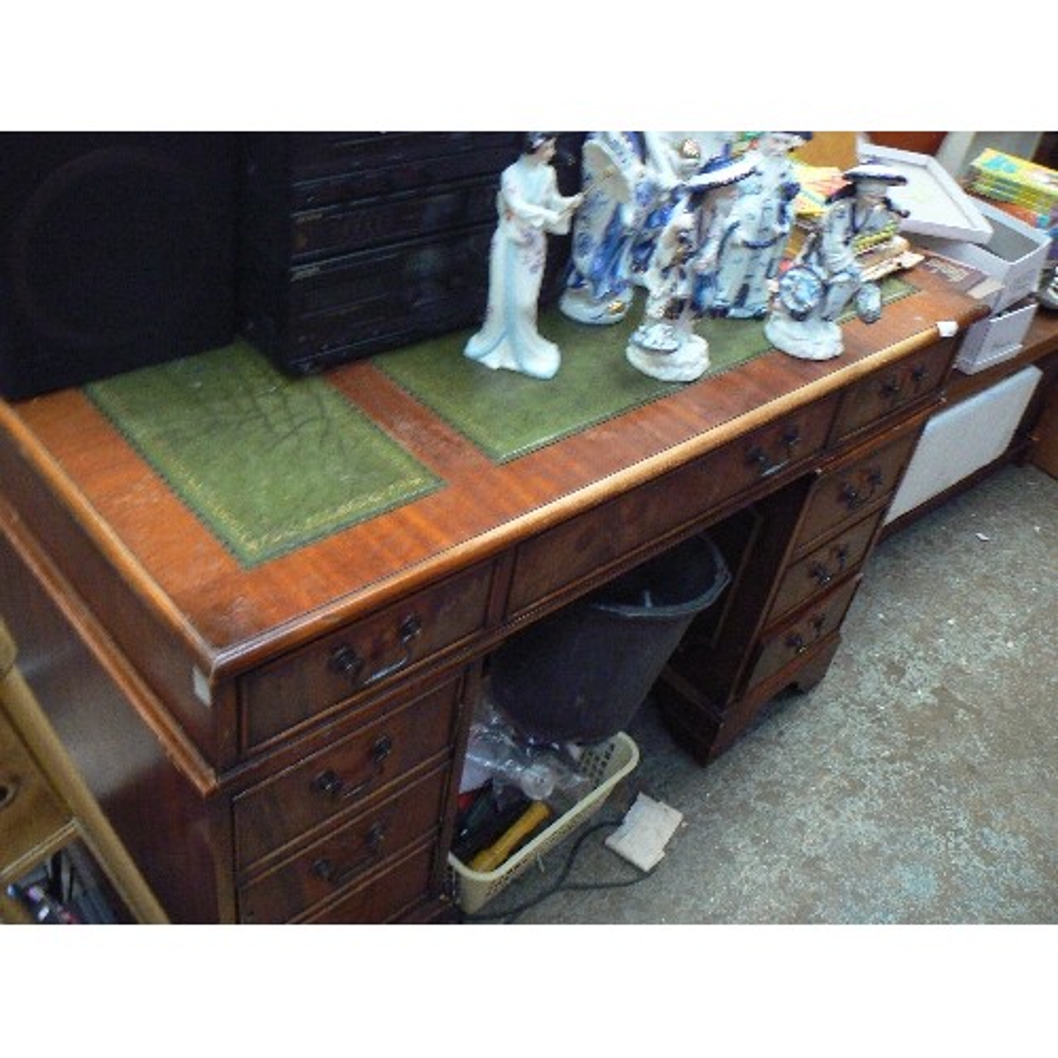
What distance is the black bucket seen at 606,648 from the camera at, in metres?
2.118 metres.
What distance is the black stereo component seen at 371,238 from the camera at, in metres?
1.798 metres.
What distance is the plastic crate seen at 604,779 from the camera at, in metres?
2.426 metres.
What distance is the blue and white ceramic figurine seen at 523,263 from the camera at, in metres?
1.848 metres.
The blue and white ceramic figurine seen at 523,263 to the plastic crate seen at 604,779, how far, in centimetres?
90.0 centimetres.
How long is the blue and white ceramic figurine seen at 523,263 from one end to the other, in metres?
0.271 metres.
